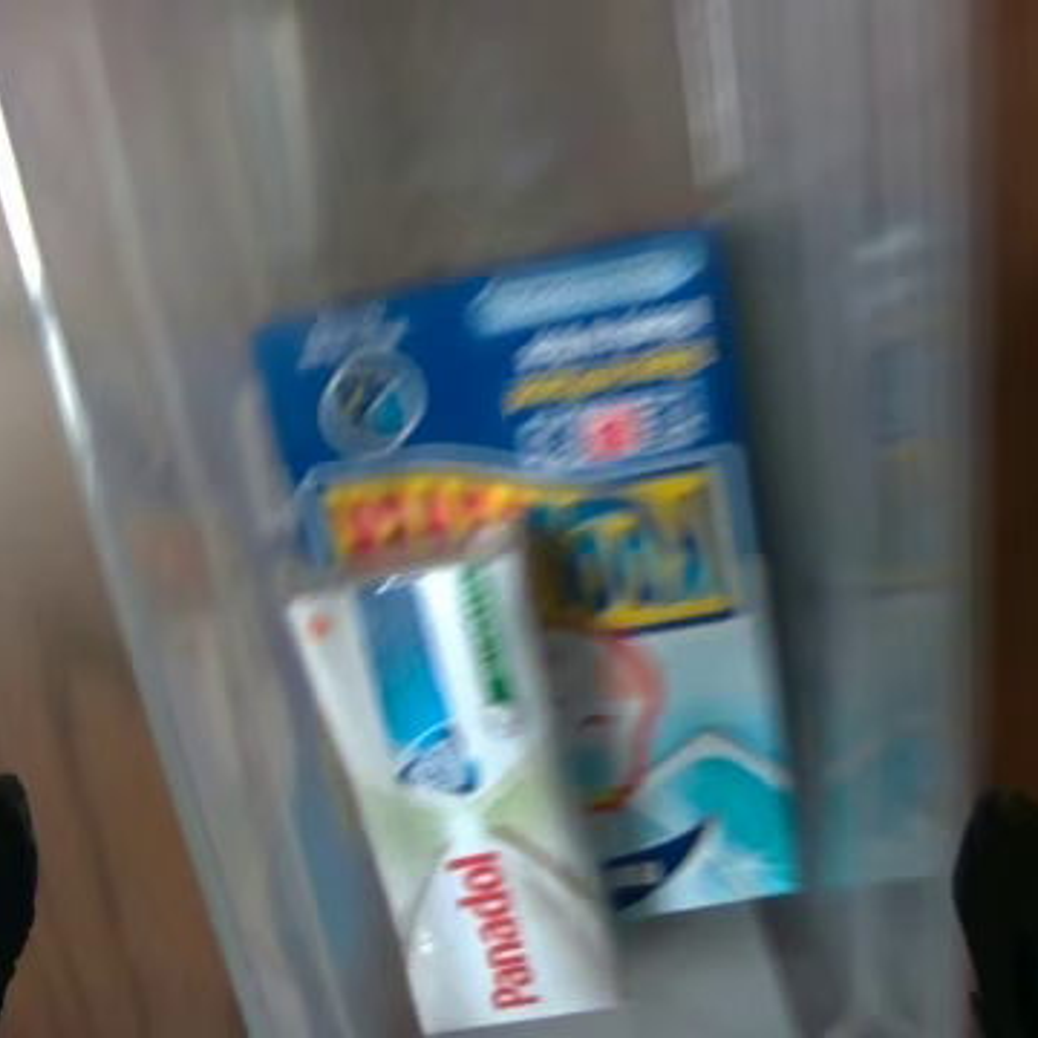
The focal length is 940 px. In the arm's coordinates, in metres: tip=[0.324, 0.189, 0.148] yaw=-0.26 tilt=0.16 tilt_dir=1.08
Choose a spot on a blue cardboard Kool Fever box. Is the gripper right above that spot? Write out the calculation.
Blue cardboard Kool Fever box: pixel (506, 393)
Going straight down, the gripper lands at: (478, 565)
Error right in the picture: about 0.006 m
Error up in the picture: about 0.032 m
Picture right, in the arm's axes = (cos(yaw), sin(yaw)) = (cos(-0.26), sin(-0.26)) = (0.966, -0.257)
Picture up, in the arm's axes = (-sin(yaw), cos(yaw)) = (0.257, 0.966)
Move = error right * picture right + error up * picture up = 0.006 * (0.966, -0.257) + 0.032 * (0.257, 0.966) = (0.014, 0.029) m
New position = tip + move = (0.324, 0.189) + (0.014, 0.029) = (0.338, 0.218) m
Distance to move = sqrt(0.014^2 + 0.029^2) = 0.032 m
Lined up (within 0.02 m)? 0.032 >= 0.02, so no
